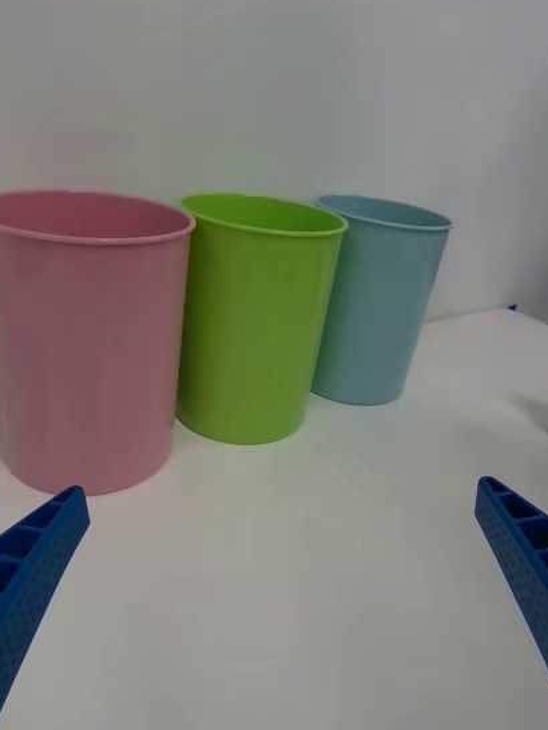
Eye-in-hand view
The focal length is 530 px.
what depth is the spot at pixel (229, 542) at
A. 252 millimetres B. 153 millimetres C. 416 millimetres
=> C
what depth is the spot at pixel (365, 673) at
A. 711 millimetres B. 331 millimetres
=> B
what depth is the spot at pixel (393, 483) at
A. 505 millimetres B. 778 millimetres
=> A
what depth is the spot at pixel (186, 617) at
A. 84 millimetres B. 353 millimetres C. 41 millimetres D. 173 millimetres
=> B
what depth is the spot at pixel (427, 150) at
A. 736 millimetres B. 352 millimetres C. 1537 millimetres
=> A
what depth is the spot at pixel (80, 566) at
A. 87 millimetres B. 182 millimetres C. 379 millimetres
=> C
